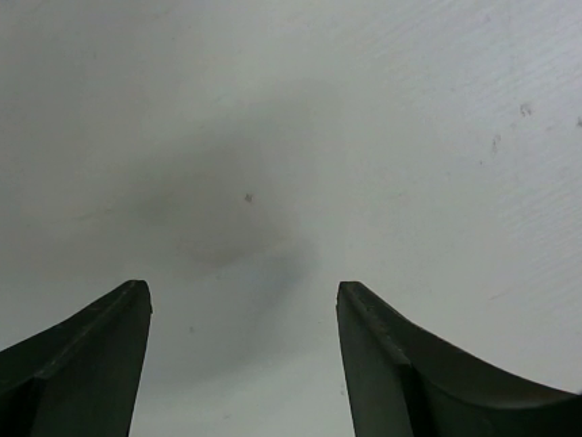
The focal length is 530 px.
From the lens, the spot at pixel <92, 106> is about fifteen centimetres away.
From the lens, the spot at pixel <569, 287> is about nineteen centimetres away.
From the lens, the spot at pixel <157, 211> is about sixteen centimetres away.
From the lens, the spot at pixel <256, 38> is about fourteen centimetres away.
From the lens, the spot at pixel <31, 294> is about seventeen centimetres away.
From the lens, the spot at pixel <153, 348> is about nineteen centimetres away.
Looking through the camera, the spot at pixel <27, 370> is about eight centimetres away.
